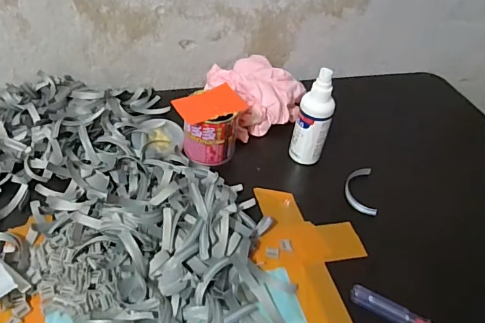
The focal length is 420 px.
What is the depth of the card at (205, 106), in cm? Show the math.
Endpoints: (179, 115), (239, 96)
Actual span ≈ 7.6 cm
Apparent span = √((239 − 179)² + (115 − 96)²) = 63 px
Depth = focal length × actual span ÷ apparent span = 420 × 7.6 ÷ 63 = 50.7 cm
